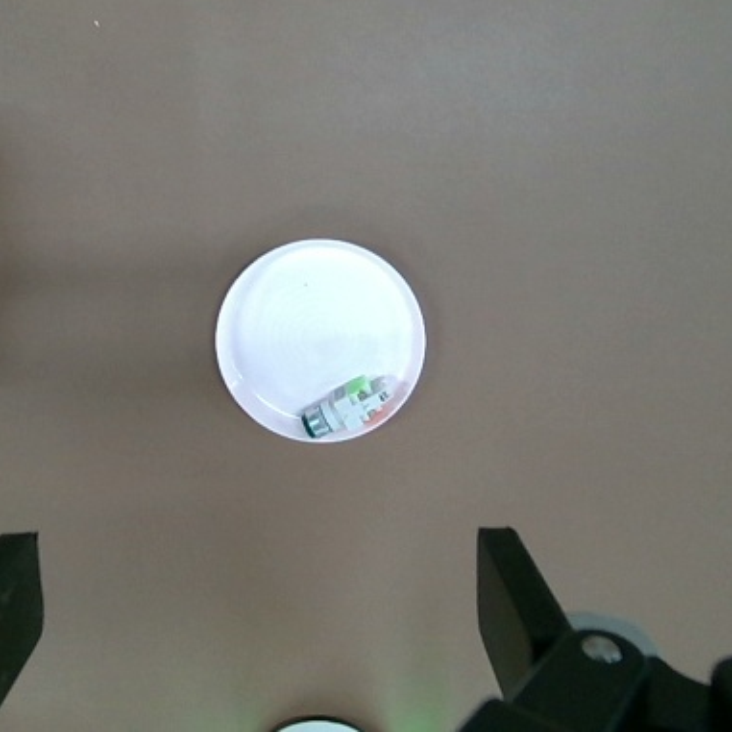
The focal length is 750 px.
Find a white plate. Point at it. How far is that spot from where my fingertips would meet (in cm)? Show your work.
Where the fingertips would meet: pixel (259, 544), depth: about 16.4 cm
White plate: pixel (317, 314), depth: about 66.6 cm
Forward = object depth - fingertip depth = 66.6 - 16.4 = 50.2 cm
Right of the fingertips: about 2.0 cm
Down from the fingertips: about -2.4 cm
Straight-line distance = sqrt(forward^2 + right^2 + down^2) = sqrt(50.2^2 + 2.0^2 + (-2.4)^2) = 50.3 cm
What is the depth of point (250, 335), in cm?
66.9
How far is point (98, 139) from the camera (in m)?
0.65
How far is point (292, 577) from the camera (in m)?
0.72
